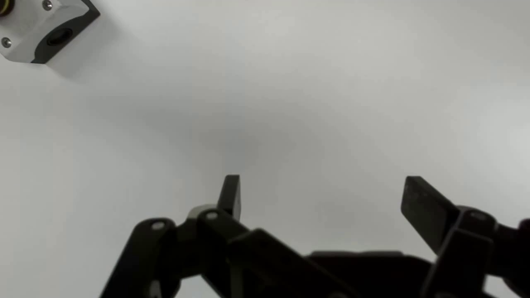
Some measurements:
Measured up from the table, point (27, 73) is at 0 mm.
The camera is 325 mm above the table.
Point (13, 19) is 53 mm above the table.
